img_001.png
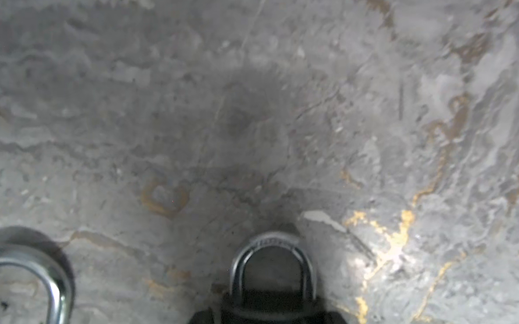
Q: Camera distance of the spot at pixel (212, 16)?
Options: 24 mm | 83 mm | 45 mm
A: 83 mm
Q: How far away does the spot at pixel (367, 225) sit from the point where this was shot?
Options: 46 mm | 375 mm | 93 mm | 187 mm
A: 93 mm
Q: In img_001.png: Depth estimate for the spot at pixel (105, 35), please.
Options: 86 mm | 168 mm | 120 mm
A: 86 mm
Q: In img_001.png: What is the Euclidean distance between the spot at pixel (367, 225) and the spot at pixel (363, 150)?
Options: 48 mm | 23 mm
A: 23 mm
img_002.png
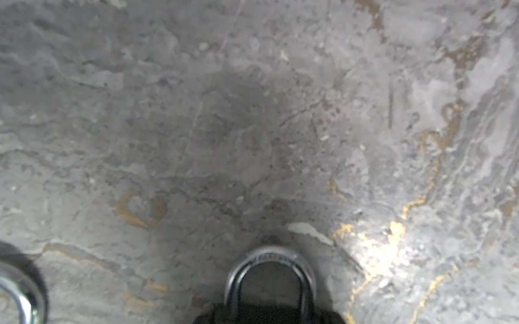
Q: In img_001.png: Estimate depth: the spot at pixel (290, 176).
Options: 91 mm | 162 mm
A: 91 mm
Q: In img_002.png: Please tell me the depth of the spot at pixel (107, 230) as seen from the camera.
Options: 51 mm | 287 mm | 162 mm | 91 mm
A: 91 mm
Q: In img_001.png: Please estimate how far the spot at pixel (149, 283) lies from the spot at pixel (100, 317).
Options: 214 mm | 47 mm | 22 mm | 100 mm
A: 22 mm
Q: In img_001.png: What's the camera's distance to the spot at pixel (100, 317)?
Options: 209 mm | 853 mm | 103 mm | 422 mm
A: 103 mm
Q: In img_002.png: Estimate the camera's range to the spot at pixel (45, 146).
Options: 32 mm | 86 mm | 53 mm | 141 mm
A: 86 mm
